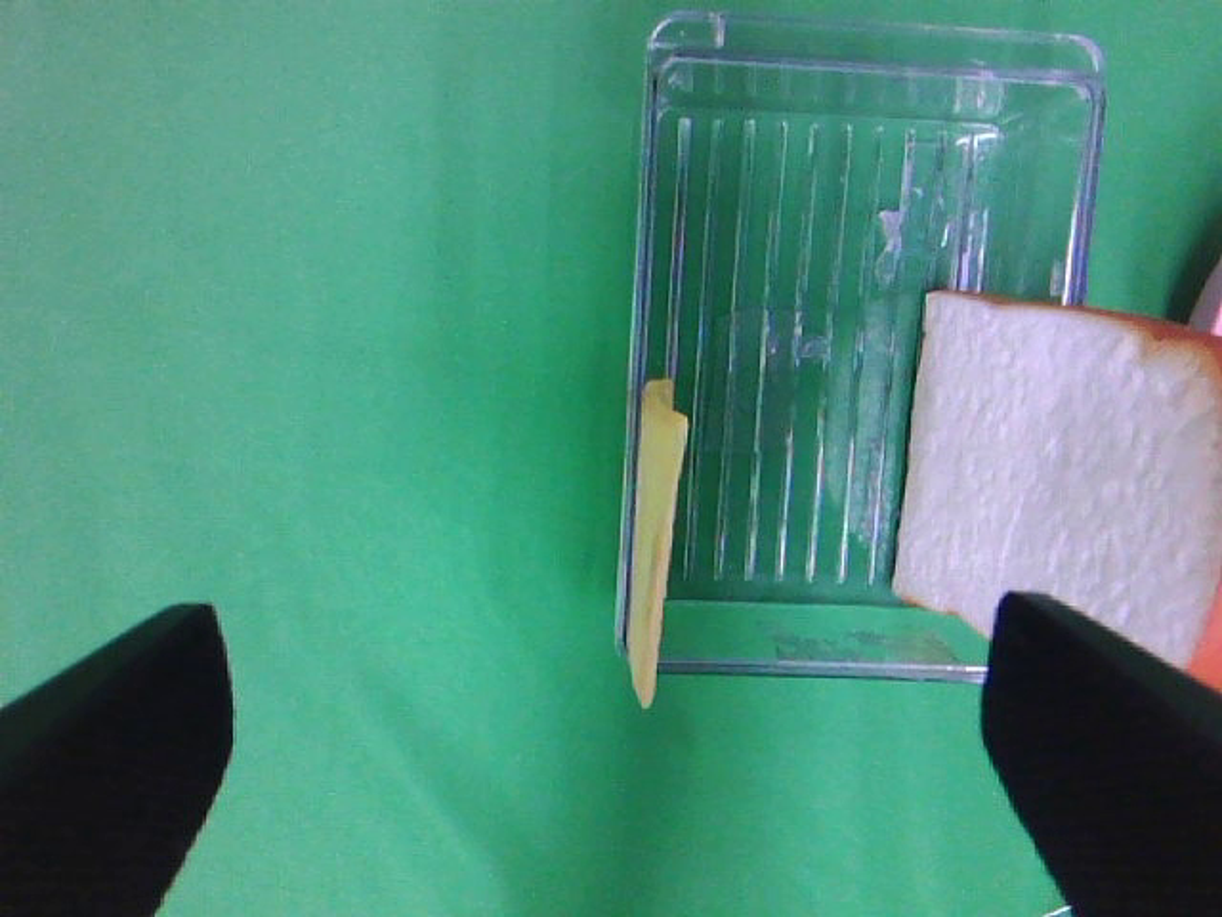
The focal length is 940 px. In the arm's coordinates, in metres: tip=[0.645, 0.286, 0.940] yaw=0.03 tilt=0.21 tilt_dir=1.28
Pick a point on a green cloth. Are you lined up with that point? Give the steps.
Green cloth: at (316, 239)
Where the gripper would land: (554, 410)
Gap right in the image ≈ -0.079 m
Gap up in the image ≈ 0.056 m
Image right, in the arm's axes = (cos(yaw), sin(yaw)) = (cos(0.03), sin(0.03)) = (1.000, 0.030)
Image up, in the arm's axes = (-sin(yaw), cos(yaw)) = (-0.030, 1.000)
Move = gap right · image right + gap up · image up = -0.079 · (1.000, 0.030) + 0.056 · (-0.030, 1.000) = (-0.081, 0.054) m
New position = tip + move = (0.645, 0.286) + (-0.081, 0.054) = (0.564, 0.340) m
Length of the move = √((-0.081)² + 0.054²) = 0.097 m
Lined up (within 0.02 m)? 0.097 ≥ 0.02, so no
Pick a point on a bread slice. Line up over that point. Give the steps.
Bread slice: at (1066, 438)
Where the gripper would land: (554, 410)
Gap right in the image ≈ 0.134 m
Gap up in the image ≈ 0.006 m (as if seen from straight overhead; perspective puts the point's pixel below the landing spot)
Image right, in the arm's axes = (cos(yaw), sin(yaw)) = (cos(0.03), sin(0.03)) = (1.000, 0.030)
Image up, in the arm's axes = (-sin(yaw), cos(yaw)) = (-0.030, 1.000)
Move = gap right · image right + gap up · image up = 0.134 · (1.000, 0.030) + 0.006 · (-0.030, 1.000) = (0.134, 0.010) m
New position = tip + move = (0.645, 0.286) + (0.134, 0.010) = (0.779, 0.296) m
Length of the move = √(0.134² + 0.010²) = 0.134 m
Lined up to begin with (within 0.02 m)? 0.134 ≥ 0.02, so no
